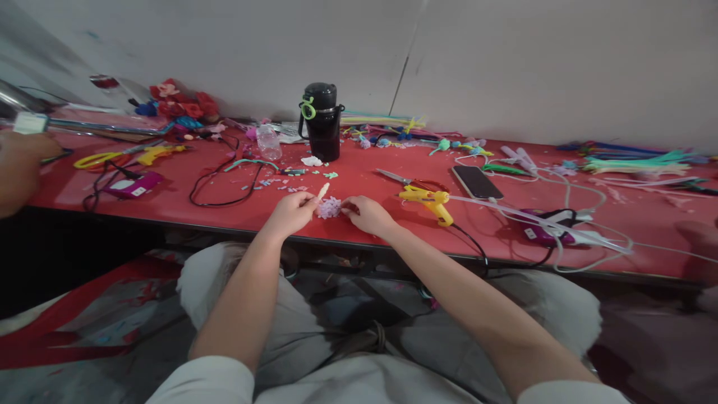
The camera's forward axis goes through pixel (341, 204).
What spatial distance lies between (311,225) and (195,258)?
0.216 metres

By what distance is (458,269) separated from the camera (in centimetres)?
25.8

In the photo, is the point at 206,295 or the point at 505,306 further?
the point at 206,295

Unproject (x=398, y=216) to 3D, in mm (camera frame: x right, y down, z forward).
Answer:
(130, 38, 417)

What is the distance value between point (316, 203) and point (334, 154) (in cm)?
27.7

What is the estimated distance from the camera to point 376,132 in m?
0.640

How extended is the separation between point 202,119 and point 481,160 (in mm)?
1002

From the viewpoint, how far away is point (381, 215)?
0.324 meters

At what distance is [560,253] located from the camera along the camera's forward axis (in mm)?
317

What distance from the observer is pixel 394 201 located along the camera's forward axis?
442 mm

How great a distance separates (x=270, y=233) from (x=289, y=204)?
0.064 metres

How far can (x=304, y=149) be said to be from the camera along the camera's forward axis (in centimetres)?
59.8

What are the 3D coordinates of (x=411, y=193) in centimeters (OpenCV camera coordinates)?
(15.1, -3.0, 39.4)

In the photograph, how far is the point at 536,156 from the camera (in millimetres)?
616

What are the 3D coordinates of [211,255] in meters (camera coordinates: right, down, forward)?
(-0.224, 0.117, 0.312)

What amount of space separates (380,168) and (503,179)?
1.156 ft

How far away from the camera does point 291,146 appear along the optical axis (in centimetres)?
60.2

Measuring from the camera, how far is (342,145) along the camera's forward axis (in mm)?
622

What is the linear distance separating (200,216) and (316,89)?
448 millimetres
